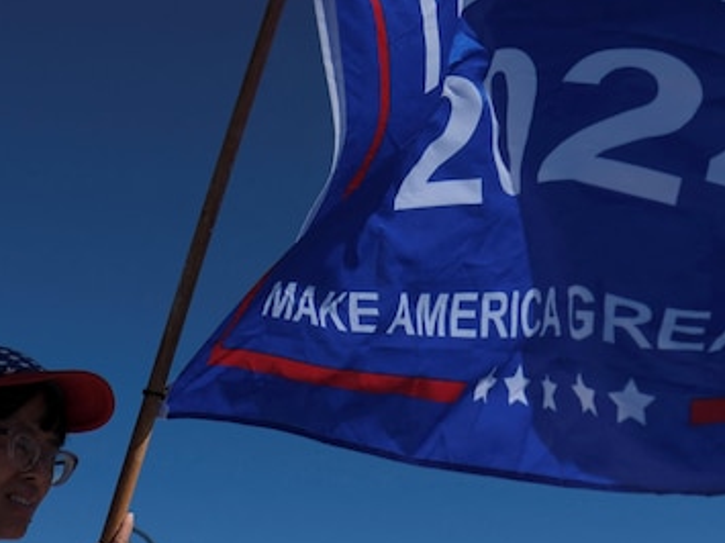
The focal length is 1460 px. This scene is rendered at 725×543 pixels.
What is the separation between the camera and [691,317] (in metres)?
3.79

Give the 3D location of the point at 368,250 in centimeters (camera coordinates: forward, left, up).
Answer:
(449, -2, 7)

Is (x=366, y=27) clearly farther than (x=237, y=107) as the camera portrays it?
Yes

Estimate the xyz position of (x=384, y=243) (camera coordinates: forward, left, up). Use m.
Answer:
(4.48, -0.07, 0.08)

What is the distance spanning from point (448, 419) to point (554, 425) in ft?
1.08

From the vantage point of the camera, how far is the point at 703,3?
436 centimetres

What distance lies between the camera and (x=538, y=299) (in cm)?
412

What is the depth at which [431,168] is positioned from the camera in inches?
182

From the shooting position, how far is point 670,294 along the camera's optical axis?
386 cm

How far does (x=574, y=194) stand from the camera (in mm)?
4244

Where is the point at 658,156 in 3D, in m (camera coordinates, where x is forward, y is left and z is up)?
(4.15, -0.85, 0.33)

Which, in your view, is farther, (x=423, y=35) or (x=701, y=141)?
(x=423, y=35)

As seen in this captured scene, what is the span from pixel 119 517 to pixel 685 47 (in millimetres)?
2168

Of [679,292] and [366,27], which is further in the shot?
[366,27]

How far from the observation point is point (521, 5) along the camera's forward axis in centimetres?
472

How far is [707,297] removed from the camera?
3795mm

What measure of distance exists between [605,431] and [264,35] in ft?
4.83

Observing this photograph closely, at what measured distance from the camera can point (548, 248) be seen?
4.21 metres

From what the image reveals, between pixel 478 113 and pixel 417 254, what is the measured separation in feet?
1.76

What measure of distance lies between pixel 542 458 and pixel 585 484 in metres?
0.17

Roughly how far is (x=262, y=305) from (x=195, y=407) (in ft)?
1.18
